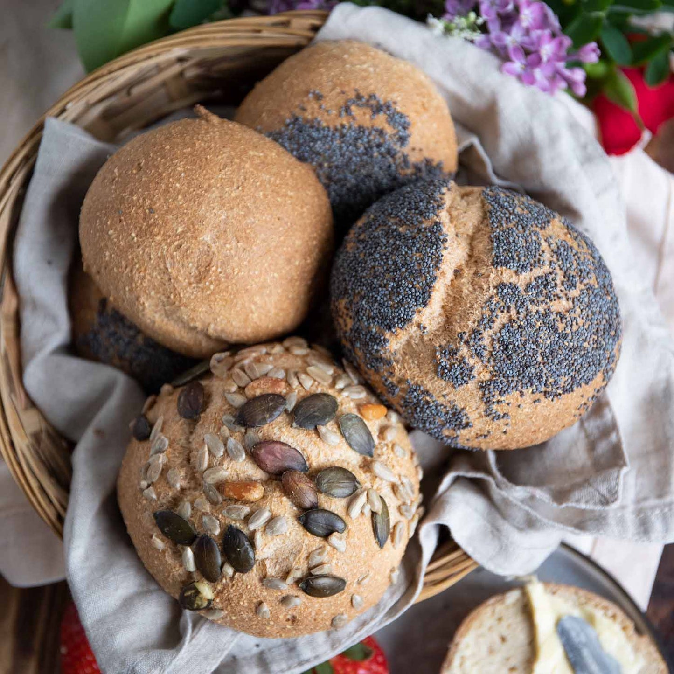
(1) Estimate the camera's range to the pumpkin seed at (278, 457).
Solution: 12 inches from the camera.
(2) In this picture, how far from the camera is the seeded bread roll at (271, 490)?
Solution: It's about 12 inches away.
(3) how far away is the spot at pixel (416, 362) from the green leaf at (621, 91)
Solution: 6 inches
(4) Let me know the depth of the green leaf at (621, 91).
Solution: Estimated at 15 inches.
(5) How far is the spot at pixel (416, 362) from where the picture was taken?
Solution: It's 12 inches away.
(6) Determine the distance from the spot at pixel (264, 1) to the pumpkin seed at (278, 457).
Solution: I'd say 8 inches.
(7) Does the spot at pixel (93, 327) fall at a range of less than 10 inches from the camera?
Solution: no
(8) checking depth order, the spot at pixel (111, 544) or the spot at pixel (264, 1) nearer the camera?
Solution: The spot at pixel (111, 544) is the nearer one.
